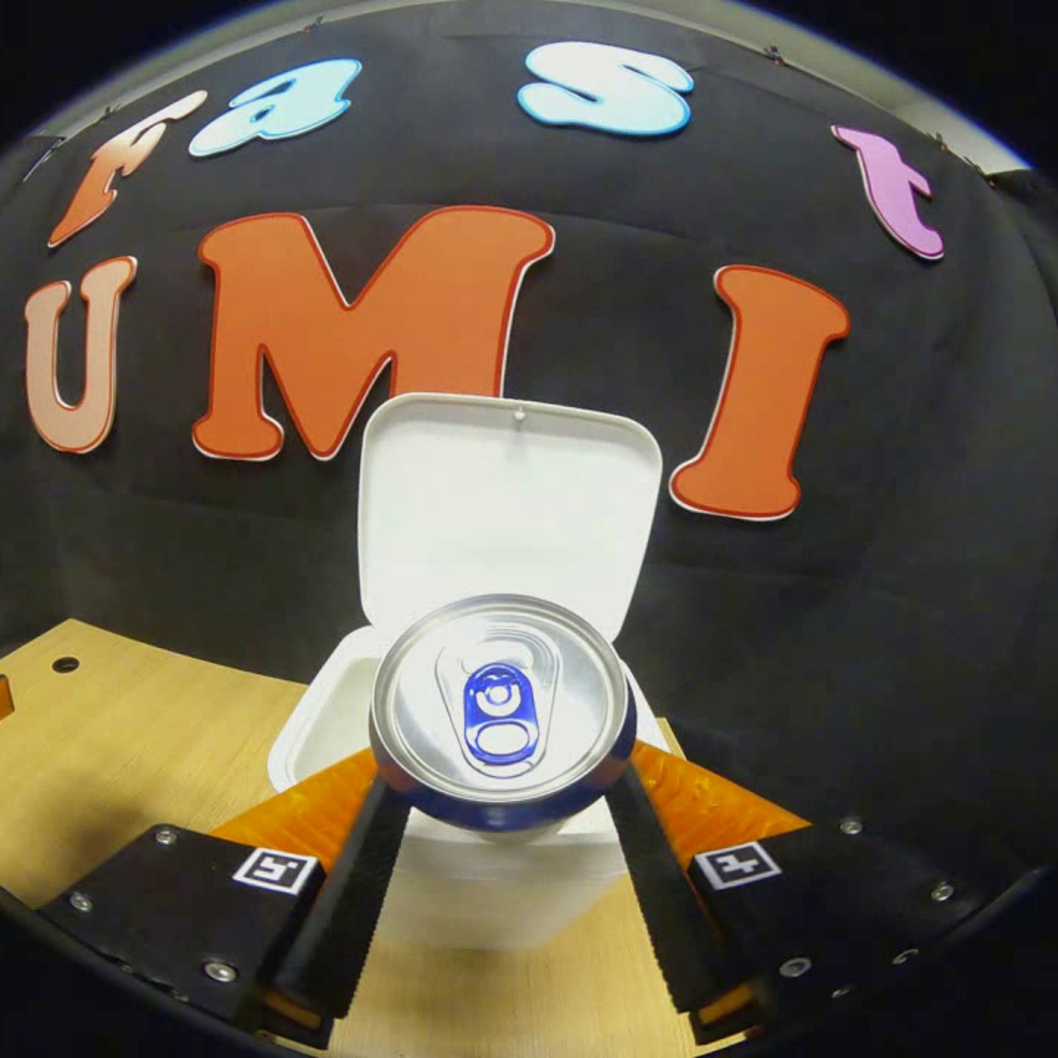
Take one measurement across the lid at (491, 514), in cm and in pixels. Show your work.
True span ≈ 18.8 cm
Opposite edges: (359, 508), (649, 523)
Apparent span = √((649 - 359)² + (523 - 508)²) = 290 px
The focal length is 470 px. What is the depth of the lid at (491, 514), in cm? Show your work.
Depth = focal length · true span / apparent span = 470 · 18.8 / 290 = 30.5 cm
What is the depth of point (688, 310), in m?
0.351
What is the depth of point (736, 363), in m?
0.371
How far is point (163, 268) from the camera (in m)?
0.325
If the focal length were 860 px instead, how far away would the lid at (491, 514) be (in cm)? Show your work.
Depth = focal length · true span / apparent span = 860 · 18.8 / 290 = 55.8 cm
